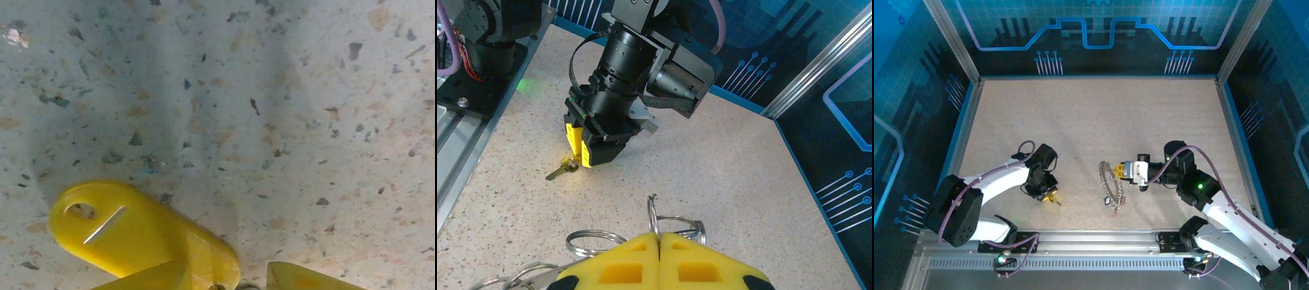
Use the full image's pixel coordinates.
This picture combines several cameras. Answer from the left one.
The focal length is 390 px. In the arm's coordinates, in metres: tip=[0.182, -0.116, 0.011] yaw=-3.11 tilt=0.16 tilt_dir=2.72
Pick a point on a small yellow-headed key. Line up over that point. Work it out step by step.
Small yellow-headed key: at (128, 233)
Going straight down, the gripper lands at: (227, 274)
Error right in the image ≈ -0.023 m
Error up in the image ≈ 0.016 m
Image right, in the arm's axes = (cos(yaw), sin(yaw)) = (cos(-3.11), sin(-3.11)) = (-1.000, -0.032)
Image up, in the arm's axes = (-sin(yaw), cos(yaw)) = (0.032, -1.000)
Move = error right * image right + error up * image up = -0.023 * (-1.000, -0.032) + 0.016 * (0.032, -1.000) = (0.024, -0.015) m
Target = tip + move = (0.182, -0.116) + (0.024, -0.015) = (0.206, -0.131) m
Distance to move = sqrt(0.024^2 + (-0.015)^2) = 0.028 m
Lined up before the move (within 0.02 m)? 0.028 >= 0.02, so no
